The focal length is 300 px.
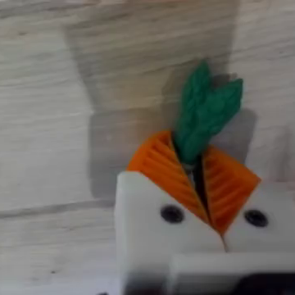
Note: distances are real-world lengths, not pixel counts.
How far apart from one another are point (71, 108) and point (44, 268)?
0.130 m

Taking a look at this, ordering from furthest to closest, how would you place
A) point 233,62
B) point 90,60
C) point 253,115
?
point 253,115 → point 233,62 → point 90,60

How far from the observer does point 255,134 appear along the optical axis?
0.214 m

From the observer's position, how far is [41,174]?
18.6cm

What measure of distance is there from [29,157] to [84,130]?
0.039m

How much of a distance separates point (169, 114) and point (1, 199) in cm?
12.4

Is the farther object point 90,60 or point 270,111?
point 270,111

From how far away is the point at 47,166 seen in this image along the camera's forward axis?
18.4 centimetres

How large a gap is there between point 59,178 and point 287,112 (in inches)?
5.82

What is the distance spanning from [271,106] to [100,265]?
16.4cm

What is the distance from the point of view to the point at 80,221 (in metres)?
0.206

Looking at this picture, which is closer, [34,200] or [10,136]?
[10,136]

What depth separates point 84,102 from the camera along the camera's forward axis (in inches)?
6.72

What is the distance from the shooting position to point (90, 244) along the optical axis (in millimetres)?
216

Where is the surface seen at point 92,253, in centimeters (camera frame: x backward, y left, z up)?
(-22.0, 4.1, -8.0)

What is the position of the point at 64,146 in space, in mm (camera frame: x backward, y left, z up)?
(-180, 52, 1)

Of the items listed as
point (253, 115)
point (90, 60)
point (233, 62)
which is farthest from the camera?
point (253, 115)

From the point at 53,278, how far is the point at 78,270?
0.021 m

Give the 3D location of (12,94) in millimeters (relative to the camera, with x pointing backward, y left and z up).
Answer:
(-162, 77, 30)

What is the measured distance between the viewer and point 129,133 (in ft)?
0.602

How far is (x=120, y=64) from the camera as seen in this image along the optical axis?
0.165 m

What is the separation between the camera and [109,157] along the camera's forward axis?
0.189 m

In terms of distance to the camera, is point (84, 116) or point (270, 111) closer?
point (84, 116)
